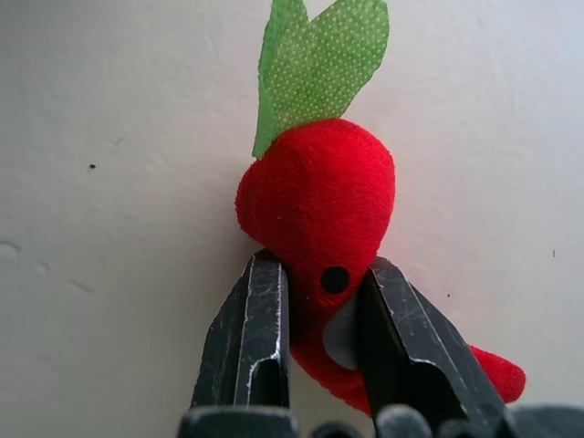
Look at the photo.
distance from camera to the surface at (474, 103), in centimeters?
That's 12.4 centimeters.
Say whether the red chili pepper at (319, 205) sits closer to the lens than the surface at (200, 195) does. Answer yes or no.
Yes
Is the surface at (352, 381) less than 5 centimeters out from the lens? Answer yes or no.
No
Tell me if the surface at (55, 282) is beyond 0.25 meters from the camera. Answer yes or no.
No
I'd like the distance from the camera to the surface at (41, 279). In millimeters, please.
Close to 101 millimeters.
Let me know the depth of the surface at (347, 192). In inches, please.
Close to 2.9 inches.
